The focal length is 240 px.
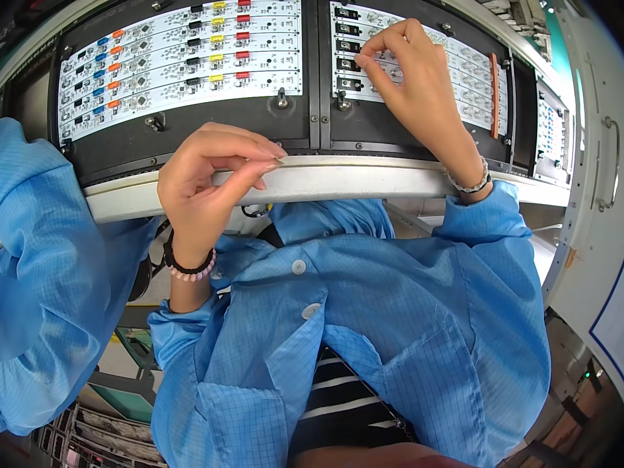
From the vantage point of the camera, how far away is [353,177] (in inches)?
9.33

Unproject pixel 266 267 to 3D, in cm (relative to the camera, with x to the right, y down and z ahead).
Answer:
(-6.3, 4.6, 32.2)

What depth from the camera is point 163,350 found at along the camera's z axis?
25.3 cm

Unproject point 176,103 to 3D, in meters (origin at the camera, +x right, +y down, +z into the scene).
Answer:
(-0.129, -0.128, 0.178)

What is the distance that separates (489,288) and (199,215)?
26.9cm

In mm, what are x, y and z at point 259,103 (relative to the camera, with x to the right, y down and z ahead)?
(-49, -125, 200)

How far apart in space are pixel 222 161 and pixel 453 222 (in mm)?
266

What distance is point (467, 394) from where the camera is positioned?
0.105 meters

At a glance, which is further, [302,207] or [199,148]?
[302,207]

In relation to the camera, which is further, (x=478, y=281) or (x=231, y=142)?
(x=478, y=281)

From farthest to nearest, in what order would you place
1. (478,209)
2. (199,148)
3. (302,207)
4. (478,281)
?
1. (302,207)
2. (478,209)
3. (478,281)
4. (199,148)

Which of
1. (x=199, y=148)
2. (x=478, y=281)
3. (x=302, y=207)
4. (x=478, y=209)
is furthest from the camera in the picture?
(x=302, y=207)

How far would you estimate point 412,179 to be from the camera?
0.251m

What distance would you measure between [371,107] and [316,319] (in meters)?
0.211

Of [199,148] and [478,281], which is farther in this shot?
[478,281]

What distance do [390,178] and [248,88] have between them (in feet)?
0.565

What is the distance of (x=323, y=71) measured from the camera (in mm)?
187

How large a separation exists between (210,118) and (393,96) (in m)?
0.169

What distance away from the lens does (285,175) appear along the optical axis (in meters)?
0.229

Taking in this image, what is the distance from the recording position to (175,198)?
136mm

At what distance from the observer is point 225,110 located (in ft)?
0.645

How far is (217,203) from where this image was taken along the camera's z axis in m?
0.161

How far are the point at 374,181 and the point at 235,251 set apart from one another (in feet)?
0.928
